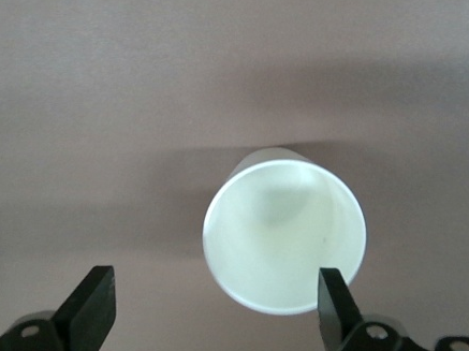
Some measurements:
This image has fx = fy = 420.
jaw tips to the cup forward along the tool axis (cm) ... 11
the cup sideways distance from gripper (cm; positive means right) ... 4
